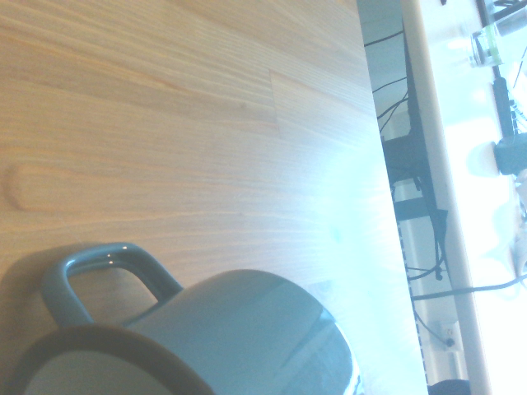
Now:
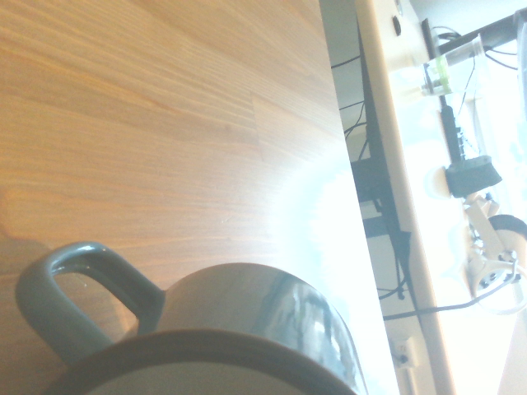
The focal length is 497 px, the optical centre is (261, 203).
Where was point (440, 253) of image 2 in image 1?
[482, 231]
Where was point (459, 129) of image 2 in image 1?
[512, 102]
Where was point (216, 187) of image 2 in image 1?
[229, 164]
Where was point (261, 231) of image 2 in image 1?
[276, 207]
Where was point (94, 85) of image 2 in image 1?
[104, 69]
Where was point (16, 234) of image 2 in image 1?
[27, 207]
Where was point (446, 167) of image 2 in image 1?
[496, 142]
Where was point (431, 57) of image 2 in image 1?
[483, 25]
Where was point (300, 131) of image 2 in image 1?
[325, 108]
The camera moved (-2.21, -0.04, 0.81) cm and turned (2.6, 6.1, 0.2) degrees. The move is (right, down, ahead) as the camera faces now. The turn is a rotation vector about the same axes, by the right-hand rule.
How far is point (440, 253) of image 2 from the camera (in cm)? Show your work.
Same point in image 1: (482, 231)
Lens distortion: small
With the camera's turn undone = (482, 231) rotated by (-2.6, -6.1, -0.2) degrees = (422, 251)
Disparity in x = 422 - 440 = -18 px
Pixels from centre = 422 - 261 = 161 px
Depth = (focal length × move right - pixels from centre × move ahead) / disparity = (497 × (-2.21) - 161 × 0.81) / (-18) = (-1098.37 - 130.41) / (-18) = -1228.78 / (-18) = 68.3 cm
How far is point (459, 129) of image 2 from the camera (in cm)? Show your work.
Same point in image 1: (512, 102)
Lens distortion: small
With the camera's turn undone = (512, 102) rotated by (-2.6, -6.1, -0.2) degrees = (447, 129)
Disparity in x = 447 - 459 = -12 px
Pixels from centre = 447 - 261 = 186 px
Depth = (focal length × move right - pixels from centre × move ahead) / disparity = (497 × (-2.21) - 186 × 0.81) / (-12) = (-1098.37 - 150.66) / (-12) = -1249.03 / (-12) = 104.1 cm
